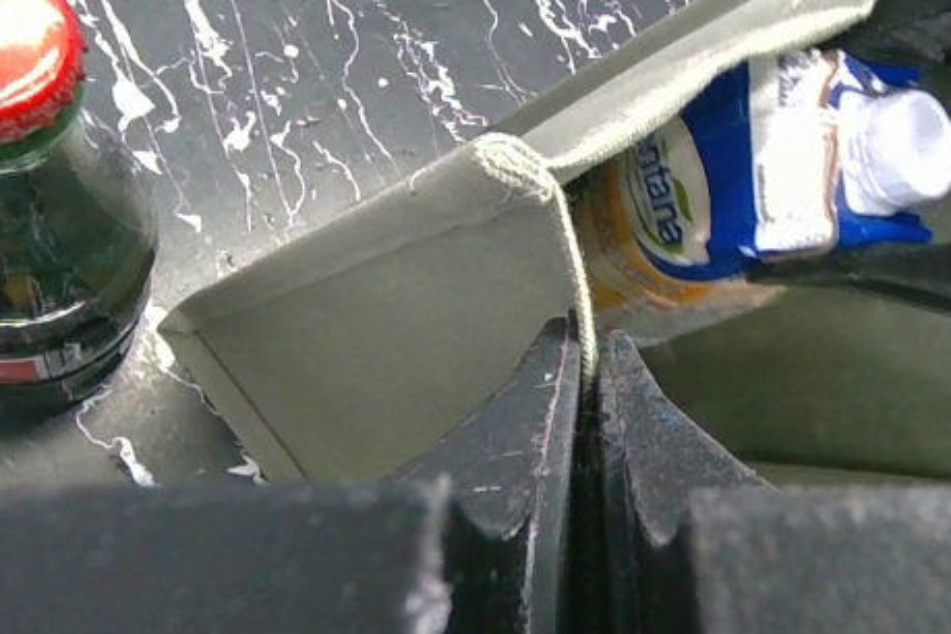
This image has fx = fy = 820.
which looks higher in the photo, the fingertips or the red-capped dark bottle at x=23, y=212 The red-capped dark bottle at x=23, y=212
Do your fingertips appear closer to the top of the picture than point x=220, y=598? Yes
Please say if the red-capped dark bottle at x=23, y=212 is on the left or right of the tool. Left
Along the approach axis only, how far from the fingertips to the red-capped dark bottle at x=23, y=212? 0.015 meters
